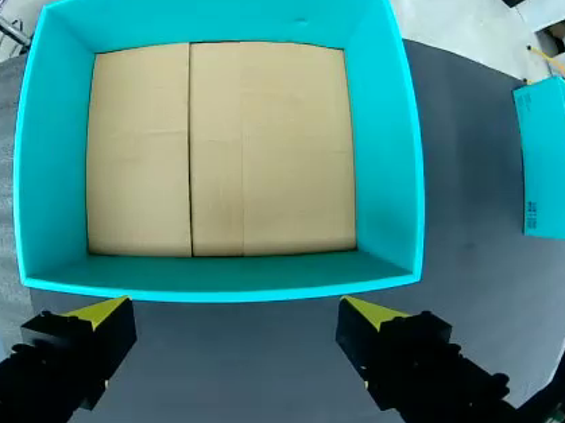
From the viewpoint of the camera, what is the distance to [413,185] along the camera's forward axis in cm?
23.7

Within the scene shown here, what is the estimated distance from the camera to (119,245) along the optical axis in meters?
0.316

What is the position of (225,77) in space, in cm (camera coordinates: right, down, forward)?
(-6.8, -17.1, 32.9)

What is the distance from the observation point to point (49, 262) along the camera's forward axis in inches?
8.60

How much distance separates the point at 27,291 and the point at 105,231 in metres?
0.199

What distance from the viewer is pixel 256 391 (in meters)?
0.363

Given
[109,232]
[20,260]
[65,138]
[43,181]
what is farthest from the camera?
[109,232]

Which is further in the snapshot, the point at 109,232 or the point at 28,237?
the point at 109,232

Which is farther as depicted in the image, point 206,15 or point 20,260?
point 206,15

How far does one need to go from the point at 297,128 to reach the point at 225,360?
1.066 ft

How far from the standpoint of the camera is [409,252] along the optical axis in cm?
24.4

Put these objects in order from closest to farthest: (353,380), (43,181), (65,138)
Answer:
1. (43,181)
2. (65,138)
3. (353,380)

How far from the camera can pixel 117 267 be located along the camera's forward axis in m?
0.265

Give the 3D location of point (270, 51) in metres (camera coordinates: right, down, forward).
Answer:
(-0.010, -0.210, 0.335)

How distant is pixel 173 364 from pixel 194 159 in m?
0.287

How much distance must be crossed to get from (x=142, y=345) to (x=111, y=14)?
430 millimetres

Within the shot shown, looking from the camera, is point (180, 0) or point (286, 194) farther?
point (286, 194)

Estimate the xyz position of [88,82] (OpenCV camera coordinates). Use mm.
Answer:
(-256, -173, 288)

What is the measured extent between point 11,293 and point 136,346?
0.804ft

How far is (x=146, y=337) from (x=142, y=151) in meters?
0.252

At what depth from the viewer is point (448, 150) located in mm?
392

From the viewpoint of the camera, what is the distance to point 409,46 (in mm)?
375

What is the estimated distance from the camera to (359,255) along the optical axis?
337mm
